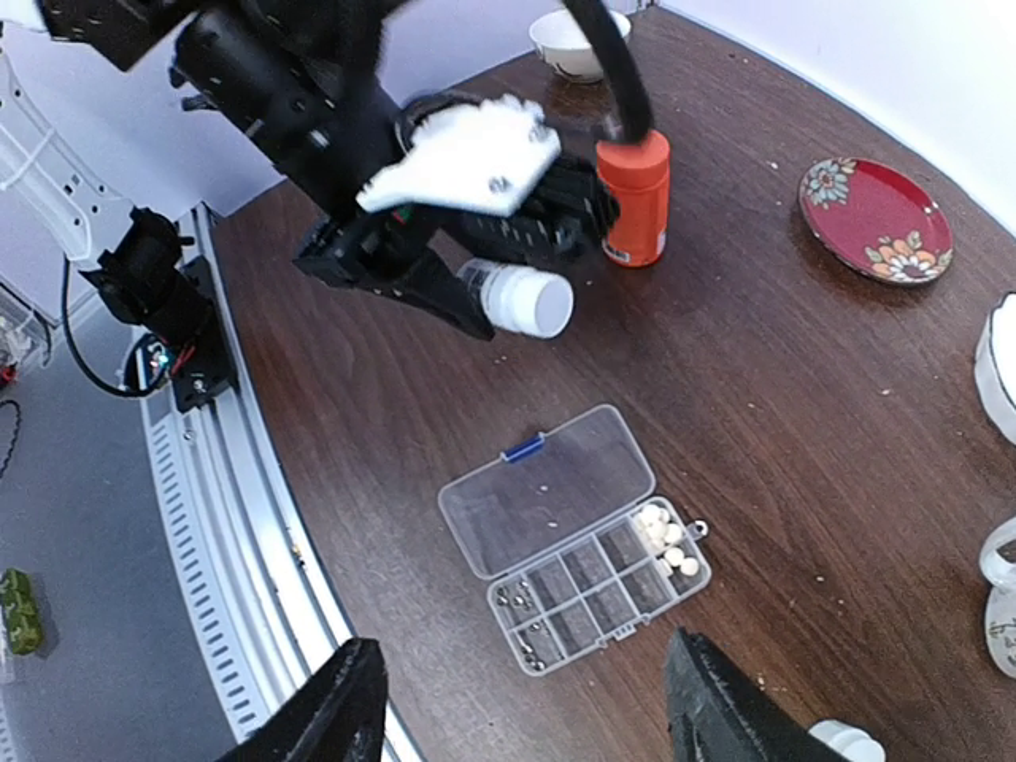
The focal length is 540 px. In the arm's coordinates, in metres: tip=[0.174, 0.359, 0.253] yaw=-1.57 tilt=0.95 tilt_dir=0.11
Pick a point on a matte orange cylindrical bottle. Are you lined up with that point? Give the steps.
Matte orange cylindrical bottle: at (632, 170)
Where the gripper would land if it went straight down: (585, 663)
Offset right in the picture ≈ 0.060 m
Offset up in the picture ≈ 0.290 m
Picture right, in the arm's axes = (cos(yaw), sin(yaw)) = (cos(-1.57), sin(-1.57)) = (0.001, -1.000)
Picture up, in the arm's axes = (-sin(yaw), cos(yaw)) = (1.000, 0.001)
Move = offset right × picture right + offset up × picture up = 0.060 × (0.001, -1.000) + 0.290 × (1.000, 0.001) = (0.290, -0.060) m
Target = tip + move = (0.174, 0.359) + (0.290, -0.060) = (0.464, 0.299) m
Length of the move = √(0.290² + (-0.060)²) = 0.296 m
Lined up (within 0.02 m)? 0.296 ≥ 0.02, so no
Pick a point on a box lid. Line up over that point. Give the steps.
Box lid: at (573, 477)
Where the gripper would land if it went straight down: (585, 663)
Offset right in the picture ≈ -0.002 m
Offset up in the picture ≈ 0.122 m
Picture right, in the arm's axes = (cos(yaw), sin(yaw)) = (cos(-1.57), sin(-1.57)) = (0.001, -1.000)
Picture up, in the arm's axes = (-sin(yaw), cos(yaw)) = (1.000, 0.001)
Move = offset right × picture right + offset up × picture up = -0.002 × (0.001, -1.000) + 0.122 × (1.000, 0.001) = (0.122, 0.002) m
Target = tip + move = (0.174, 0.359) + (0.122, 0.002) = (0.296, 0.361) m
Length of the move = √(0.122² + 0.002²) = 0.122 m
Lined up before the move (within 0.02 m)? 0.122 ≥ 0.02, so no
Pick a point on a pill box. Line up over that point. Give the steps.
Pill box: at (545, 524)
Where the gripper would land if it went straight down: (585, 663)
Offset right in the picture ≈ -0.022 m
Offset up in the picture ≈ 0.091 m
Picture right, in the arm's axes = (cos(yaw), sin(yaw)) = (cos(-1.57), sin(-1.57)) = (0.001, -1.000)
Picture up, in the arm's axes = (-sin(yaw), cos(yaw)) = (1.000, 0.001)
Move = offset right × picture right + offset up × picture up = -0.022 × (0.001, -1.000) + 0.091 × (1.000, 0.001) = (0.091, 0.022) m
Target = tip + move = (0.174, 0.359) + (0.091, 0.022) = (0.265, 0.381) m
Length of the move = √(0.091² + 0.022²) = 0.094 m
Lined up before the move (within 0.02 m)? 0.094 ≥ 0.02, so no
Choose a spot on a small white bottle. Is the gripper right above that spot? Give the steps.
Small white bottle: at (527, 300)
Where the gripper would land if it went straight down: (585, 663)
Offset right in the picture ≈ -0.009 m
Offset up in the picture ≈ 0.155 m
Picture right, in the arm's axes = (cos(yaw), sin(yaw)) = (cos(-1.57), sin(-1.57)) = (0.001, -1.000)
Picture up, in the arm's axes = (-sin(yaw), cos(yaw)) = (1.000, 0.001)
Move = offset right × picture right + offset up × picture up = -0.009 × (0.001, -1.000) + 0.155 × (1.000, 0.001) = (0.155, 0.009) m
Target = tip + move = (0.174, 0.359) + (0.155, 0.009) = (0.329, 0.368) m
Length of the move = √(0.155² + 0.009²) = 0.155 m
Lined up (within 0.02 m)? 0.155 ≥ 0.02, so no
